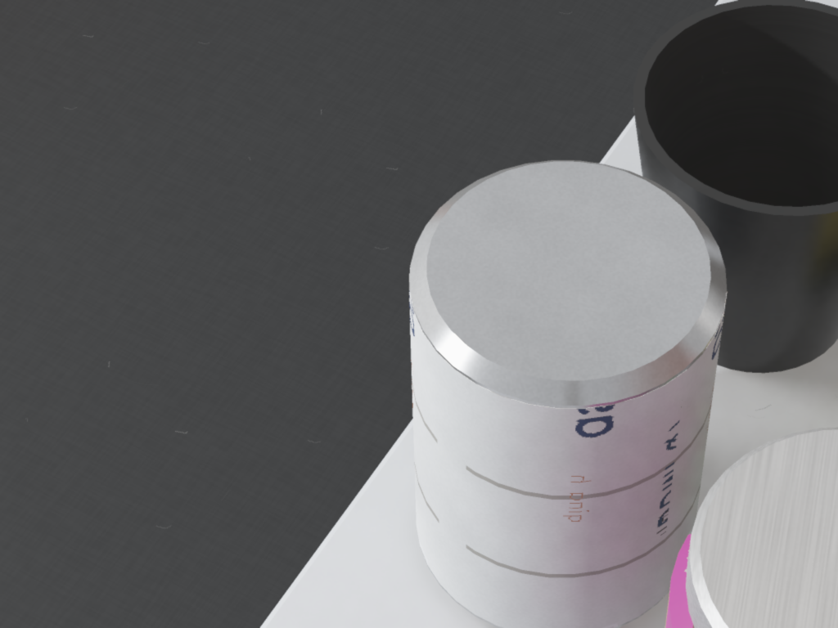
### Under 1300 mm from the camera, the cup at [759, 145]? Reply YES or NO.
YES

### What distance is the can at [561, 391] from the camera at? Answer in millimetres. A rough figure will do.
533 mm

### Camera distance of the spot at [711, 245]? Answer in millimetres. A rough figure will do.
559 mm

